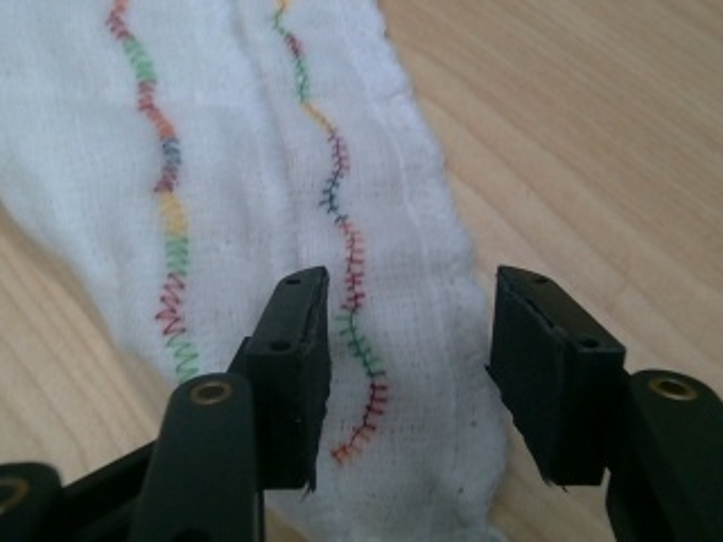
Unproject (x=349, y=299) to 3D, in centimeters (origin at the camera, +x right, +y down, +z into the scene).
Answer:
(-0.2, 0.6, 9.9)

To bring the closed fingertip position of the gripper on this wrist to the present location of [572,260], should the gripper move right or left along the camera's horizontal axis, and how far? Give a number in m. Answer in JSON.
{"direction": "right", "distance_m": 0.044}

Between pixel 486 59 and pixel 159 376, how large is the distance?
12.5cm

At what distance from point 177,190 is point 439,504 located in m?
0.08

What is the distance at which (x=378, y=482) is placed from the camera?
89mm

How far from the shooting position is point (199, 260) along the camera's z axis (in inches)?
3.95

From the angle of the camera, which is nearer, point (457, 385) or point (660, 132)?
point (457, 385)

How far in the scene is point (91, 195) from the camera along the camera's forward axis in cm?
10.1

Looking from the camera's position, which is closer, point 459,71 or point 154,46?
point 154,46

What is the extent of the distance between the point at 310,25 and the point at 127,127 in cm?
5.8

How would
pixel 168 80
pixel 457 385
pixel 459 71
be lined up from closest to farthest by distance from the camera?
1. pixel 457 385
2. pixel 168 80
3. pixel 459 71

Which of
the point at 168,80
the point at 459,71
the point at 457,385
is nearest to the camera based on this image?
the point at 457,385

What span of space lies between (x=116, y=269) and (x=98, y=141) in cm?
3.1

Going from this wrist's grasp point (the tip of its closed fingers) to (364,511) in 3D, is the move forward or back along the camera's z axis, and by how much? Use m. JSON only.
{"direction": "back", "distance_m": 0.024}

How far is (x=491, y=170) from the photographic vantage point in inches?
5.26

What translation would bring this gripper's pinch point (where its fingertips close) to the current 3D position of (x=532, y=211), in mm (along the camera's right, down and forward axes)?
(35, -24, 17)

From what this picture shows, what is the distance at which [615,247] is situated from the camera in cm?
12.7

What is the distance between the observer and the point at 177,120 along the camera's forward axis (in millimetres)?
116

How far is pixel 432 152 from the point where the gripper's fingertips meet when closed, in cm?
4.0

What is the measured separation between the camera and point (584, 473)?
7.3 centimetres

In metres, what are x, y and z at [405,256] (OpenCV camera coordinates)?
(0.009, -0.003, 0.102)

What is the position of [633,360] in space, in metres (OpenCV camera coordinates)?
(0.066, 0.022, 0.117)

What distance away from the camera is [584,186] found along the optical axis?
13.3 centimetres

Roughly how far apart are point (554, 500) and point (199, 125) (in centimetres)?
11.6

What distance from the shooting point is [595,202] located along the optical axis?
13.2 cm

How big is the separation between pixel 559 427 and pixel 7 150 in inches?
4.62

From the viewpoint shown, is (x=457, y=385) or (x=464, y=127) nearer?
(x=457, y=385)
